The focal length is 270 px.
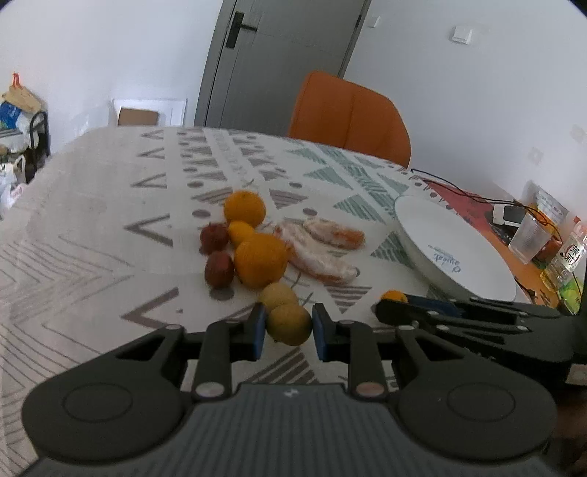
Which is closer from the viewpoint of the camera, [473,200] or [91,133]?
[91,133]

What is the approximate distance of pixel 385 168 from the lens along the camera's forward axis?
56.8cm

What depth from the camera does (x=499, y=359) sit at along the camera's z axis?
0.099m

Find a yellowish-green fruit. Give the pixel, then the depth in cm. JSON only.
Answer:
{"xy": [289, 324], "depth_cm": 12.9}

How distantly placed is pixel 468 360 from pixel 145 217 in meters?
0.254

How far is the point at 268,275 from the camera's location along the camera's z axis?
19.3 cm

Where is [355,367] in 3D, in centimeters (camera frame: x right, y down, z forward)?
(1.8, 3.5, 7.0)

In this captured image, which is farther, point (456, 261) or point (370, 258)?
point (456, 261)

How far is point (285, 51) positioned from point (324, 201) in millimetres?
1533

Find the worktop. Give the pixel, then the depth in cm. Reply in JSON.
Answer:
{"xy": [91, 205], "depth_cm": 21.5}

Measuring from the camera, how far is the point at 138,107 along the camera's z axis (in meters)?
1.267

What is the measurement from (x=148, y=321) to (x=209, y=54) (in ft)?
5.306

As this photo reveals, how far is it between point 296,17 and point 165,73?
0.850 meters

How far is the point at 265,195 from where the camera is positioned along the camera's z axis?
315mm

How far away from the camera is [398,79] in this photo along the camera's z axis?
3.847 ft

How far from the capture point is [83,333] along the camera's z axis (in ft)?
0.422

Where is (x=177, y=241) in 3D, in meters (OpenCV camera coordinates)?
(-0.096, -0.003, 0.218)

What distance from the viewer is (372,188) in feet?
1.445

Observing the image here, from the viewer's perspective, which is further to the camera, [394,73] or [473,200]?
[394,73]
